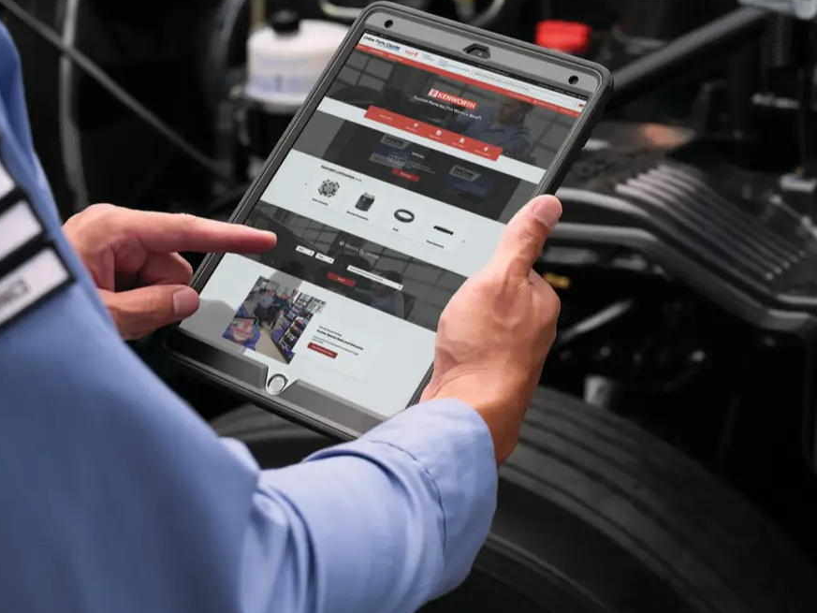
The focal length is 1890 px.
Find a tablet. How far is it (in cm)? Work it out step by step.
Position in the image: (382, 215)
Endpoints: (242, 393), (517, 41)
Size in the image = √((517 - 242)² + (393 - 41)²) = 447 px
Physical size ≈ 26.8 cm
Depth = focal length · physical size / size in the image = 1890 · 26.8 / 447 = 113.3 cm
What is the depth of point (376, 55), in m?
1.183
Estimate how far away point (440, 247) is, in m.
1.115
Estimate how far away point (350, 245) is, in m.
1.138
